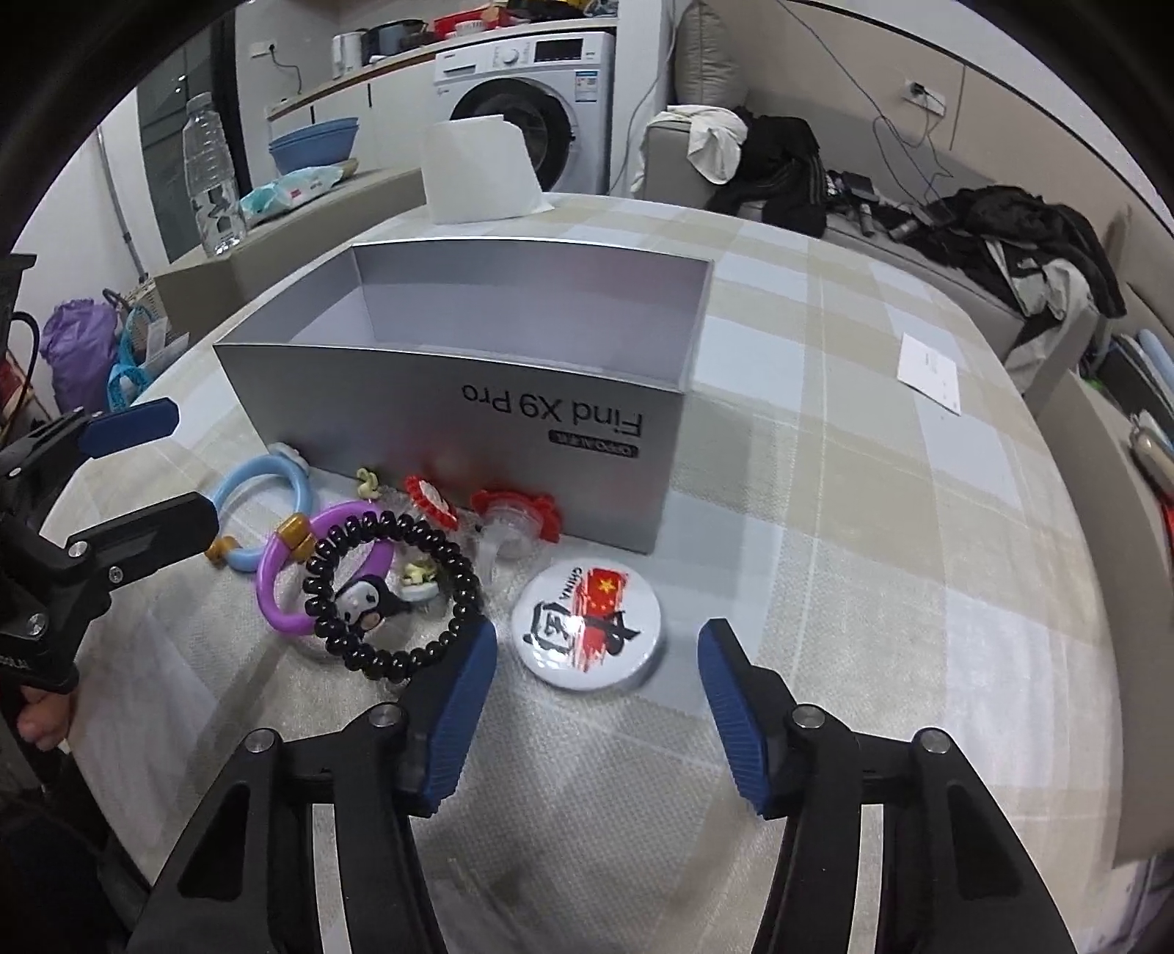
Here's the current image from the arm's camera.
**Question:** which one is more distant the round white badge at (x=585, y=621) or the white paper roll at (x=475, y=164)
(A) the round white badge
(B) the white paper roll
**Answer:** B

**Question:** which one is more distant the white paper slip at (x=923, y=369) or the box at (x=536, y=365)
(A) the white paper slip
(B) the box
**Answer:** A

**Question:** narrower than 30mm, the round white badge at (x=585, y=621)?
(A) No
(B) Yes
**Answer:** A

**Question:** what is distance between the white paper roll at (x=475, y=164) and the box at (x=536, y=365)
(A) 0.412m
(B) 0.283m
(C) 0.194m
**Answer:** A

